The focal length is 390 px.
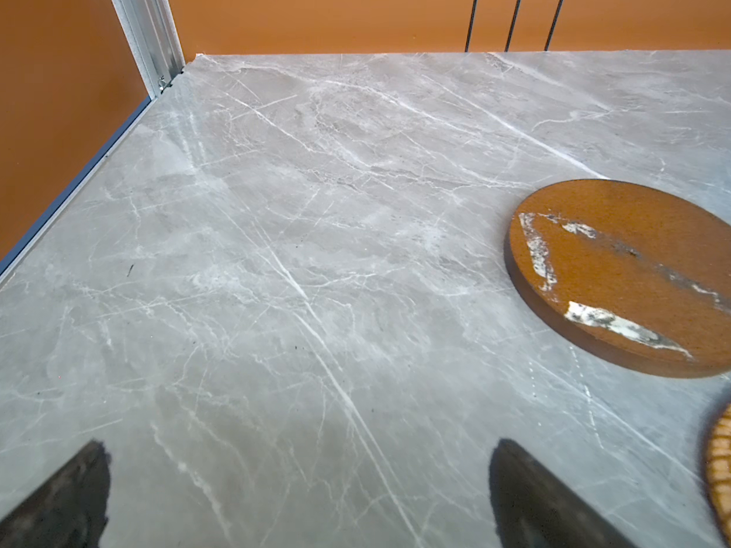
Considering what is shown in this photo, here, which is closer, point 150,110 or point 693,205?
point 693,205

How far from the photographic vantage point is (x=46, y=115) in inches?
10.81

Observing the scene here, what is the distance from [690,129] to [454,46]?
0.21 meters

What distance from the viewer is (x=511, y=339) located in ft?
0.65

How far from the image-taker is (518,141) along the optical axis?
0.29m

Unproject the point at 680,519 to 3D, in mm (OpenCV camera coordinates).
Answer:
(104, 77, 161)

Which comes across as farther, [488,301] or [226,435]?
[488,301]

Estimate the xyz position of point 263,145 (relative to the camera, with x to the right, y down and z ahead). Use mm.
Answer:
(-81, -95, 293)

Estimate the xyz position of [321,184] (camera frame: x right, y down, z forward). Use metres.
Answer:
(-0.032, -0.058, 0.265)

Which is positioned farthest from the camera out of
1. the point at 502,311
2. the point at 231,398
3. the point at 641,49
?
the point at 641,49

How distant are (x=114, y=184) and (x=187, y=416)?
7.45 inches

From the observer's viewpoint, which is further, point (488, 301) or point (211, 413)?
point (488, 301)

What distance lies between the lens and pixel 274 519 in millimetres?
151

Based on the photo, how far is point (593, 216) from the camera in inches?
9.20

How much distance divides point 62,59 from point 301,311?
12.01 inches

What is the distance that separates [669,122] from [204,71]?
393 mm

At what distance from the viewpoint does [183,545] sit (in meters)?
0.14

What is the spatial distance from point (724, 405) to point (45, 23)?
474mm

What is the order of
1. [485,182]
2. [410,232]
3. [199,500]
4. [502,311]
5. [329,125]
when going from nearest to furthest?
[199,500], [502,311], [410,232], [485,182], [329,125]

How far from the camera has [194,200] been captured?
256mm

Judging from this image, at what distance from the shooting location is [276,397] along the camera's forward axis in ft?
0.58

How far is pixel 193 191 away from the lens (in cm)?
26.0

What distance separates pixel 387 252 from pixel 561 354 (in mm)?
93
